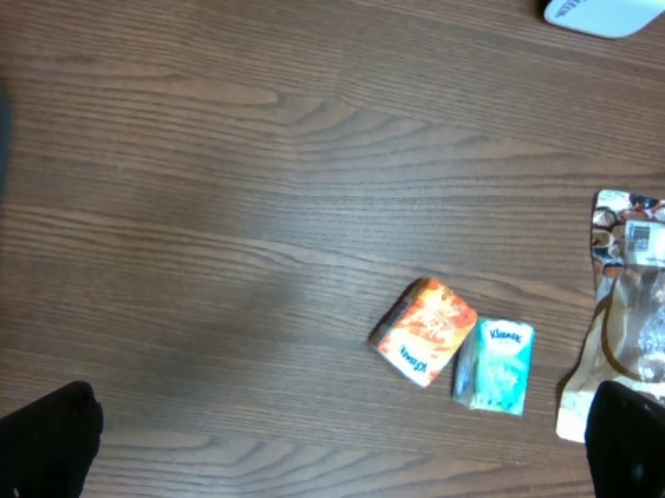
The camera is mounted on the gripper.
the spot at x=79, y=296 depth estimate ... 34.2 centimeters
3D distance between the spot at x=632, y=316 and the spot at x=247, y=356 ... 35.1 centimeters
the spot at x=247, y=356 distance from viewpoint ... 36.3 centimeters
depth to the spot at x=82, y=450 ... 9.0 centimeters
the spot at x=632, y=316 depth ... 41.9 centimeters
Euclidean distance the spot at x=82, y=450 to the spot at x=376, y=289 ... 30.3 centimeters
